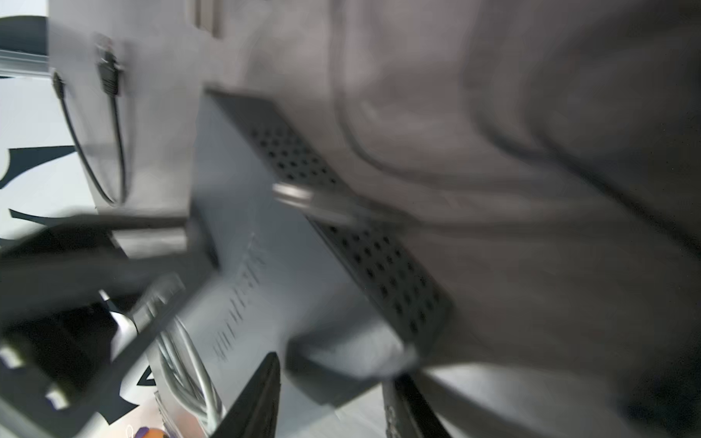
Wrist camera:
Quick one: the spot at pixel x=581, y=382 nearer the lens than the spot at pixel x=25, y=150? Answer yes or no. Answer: yes
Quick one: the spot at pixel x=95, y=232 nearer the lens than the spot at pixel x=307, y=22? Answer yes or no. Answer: no
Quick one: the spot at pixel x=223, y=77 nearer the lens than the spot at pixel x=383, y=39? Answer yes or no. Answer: no
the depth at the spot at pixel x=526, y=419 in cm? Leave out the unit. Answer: 7.1
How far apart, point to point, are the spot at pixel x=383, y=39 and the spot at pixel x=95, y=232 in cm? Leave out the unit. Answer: 16.4
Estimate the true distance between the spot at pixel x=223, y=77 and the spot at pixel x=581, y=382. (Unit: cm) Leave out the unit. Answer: 15.6
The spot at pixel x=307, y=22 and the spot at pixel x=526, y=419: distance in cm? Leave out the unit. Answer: 12.4
